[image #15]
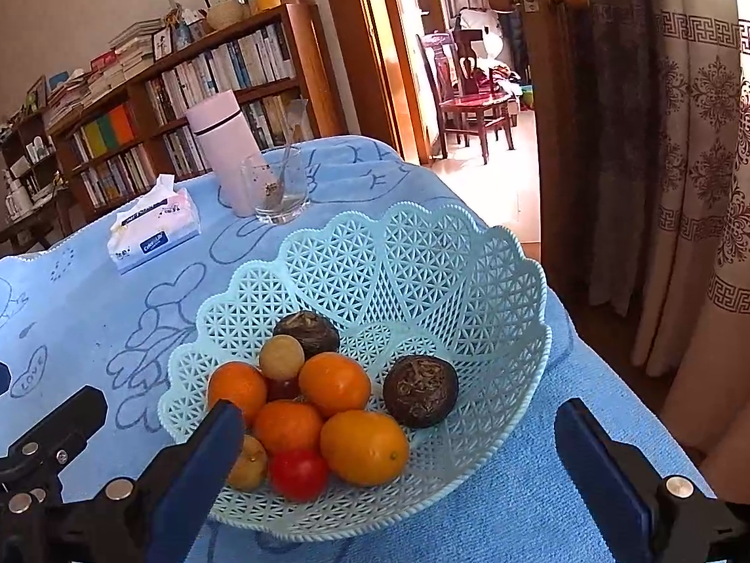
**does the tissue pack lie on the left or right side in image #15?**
left

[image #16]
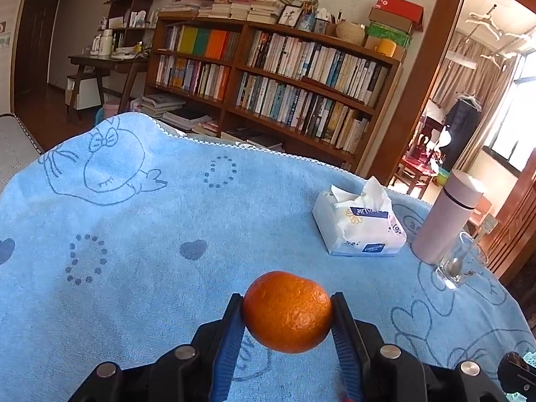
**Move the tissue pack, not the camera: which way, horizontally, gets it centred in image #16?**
left

